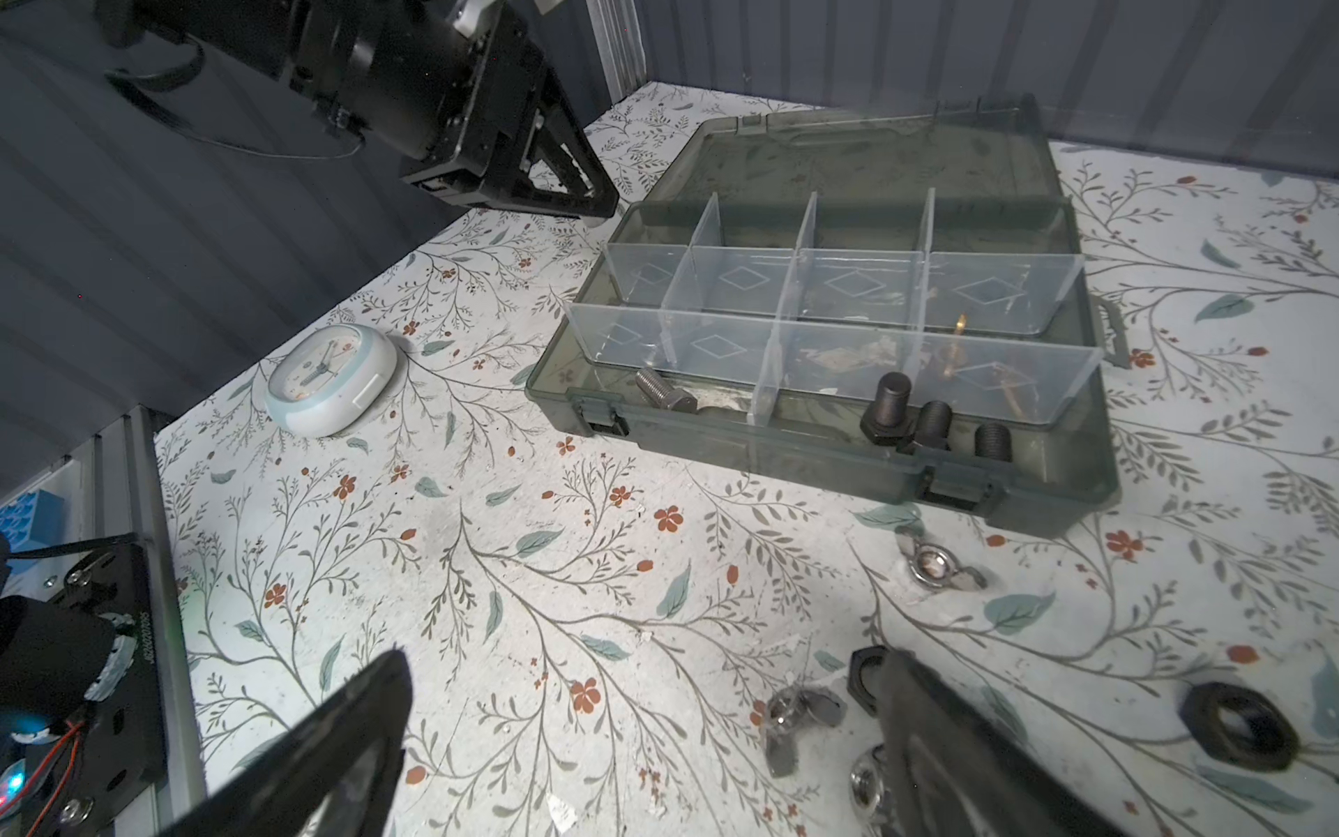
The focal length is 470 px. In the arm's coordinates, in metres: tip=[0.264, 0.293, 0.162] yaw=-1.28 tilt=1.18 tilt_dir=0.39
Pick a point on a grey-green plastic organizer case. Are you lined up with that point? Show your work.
Grey-green plastic organizer case: pixel (867, 291)
Going straight down, the gripper lands at: (725, 767)
Error right in the picture ~ 0.112 m
Error up in the picture ~ 0.219 m
Picture right, in the arm's axes = (cos(yaw), sin(yaw)) = (cos(-1.28), sin(-1.28)) = (0.287, -0.958)
Picture up, in the arm's axes = (-sin(yaw), cos(yaw)) = (0.958, 0.287)
Move = error right * picture right + error up * picture up = 0.112 * (0.287, -0.958) + 0.219 * (0.958, 0.287) = (0.242, -0.044) m
New position = tip + move = (0.264, 0.293) + (0.242, -0.044) = (0.506, 0.249) m
Length of the move = sqrt(0.242**2 + (-0.044)**2) = 0.246 m
Lined up (within 0.02 m)? 0.246 >= 0.02, so no
